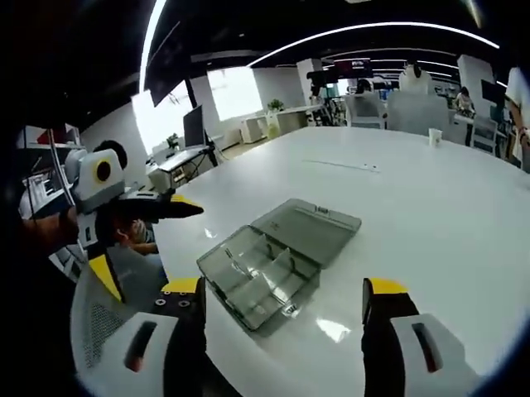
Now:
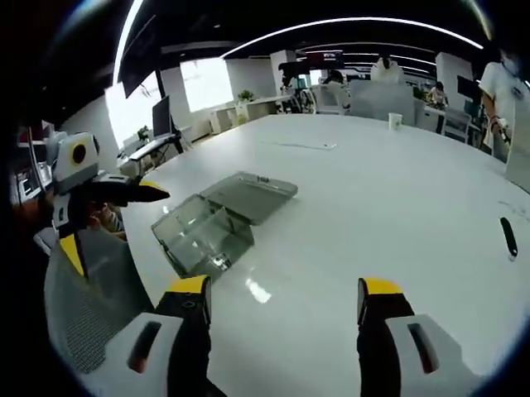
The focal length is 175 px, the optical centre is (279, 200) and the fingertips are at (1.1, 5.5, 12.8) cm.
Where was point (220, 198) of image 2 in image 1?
[276, 231]
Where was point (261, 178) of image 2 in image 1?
[319, 208]
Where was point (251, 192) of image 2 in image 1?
[309, 224]
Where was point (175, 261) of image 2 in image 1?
[228, 303]
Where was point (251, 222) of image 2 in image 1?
[320, 268]
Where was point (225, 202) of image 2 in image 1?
[282, 236]
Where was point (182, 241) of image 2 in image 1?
[234, 278]
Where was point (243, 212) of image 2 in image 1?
[307, 252]
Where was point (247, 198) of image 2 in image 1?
[307, 233]
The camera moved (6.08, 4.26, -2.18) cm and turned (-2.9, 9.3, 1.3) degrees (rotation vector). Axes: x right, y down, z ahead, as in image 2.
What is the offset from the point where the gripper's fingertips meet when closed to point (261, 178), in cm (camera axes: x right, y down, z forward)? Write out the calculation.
In image 1: (319, 208)
Lens distortion: small
With the camera's turn undone = (319, 208) rotated by (2.9, -9.3, -1.3) degrees = (290, 198)
Shift in x = 290 - 261 = 29 px
Pixels from centre = 290 - 279 = 11 px
Depth = (focal length * move right - pixels from centre * move ahead) / shift = (175 * 6.08 - 11 * (-2.18)) / 29 = (1064 - (-23.98)) / 29 = 1087.98 / 29 = 37.5 cm
Right of the camera = (x - centre x) * depth / focal length = (261 - 279) * 37.5 / 175 = -3.9 cm
Down from the camera = (y - centre y) * depth / focal length = (178 - 200) * 37.5 / 175 = -4.7 cm
Offset = (right, down, depth) - fingertips = (-3.9, -4.7, 37.5) - (1.1, 5.5, 12.8) = (-5.0, -10.2, 24.7) cm
Would closing now pinch that exact spot? no
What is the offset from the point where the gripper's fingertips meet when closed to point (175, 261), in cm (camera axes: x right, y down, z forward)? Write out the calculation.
In image 1: (228, 303)
Lens distortion: too large to triangulate
Depth by eye: about 18.6 cm
Right of the camera: about -13.4 cm
Down from the camera: about 7.9 cm
Offset = (right, down, depth) - fingertips = (-13.4, 7.9, 18.6) - (1.1, 5.5, 12.8) = (-14.5, 2.4, 5.8) cm
Would closing now pinch that exact spot? no
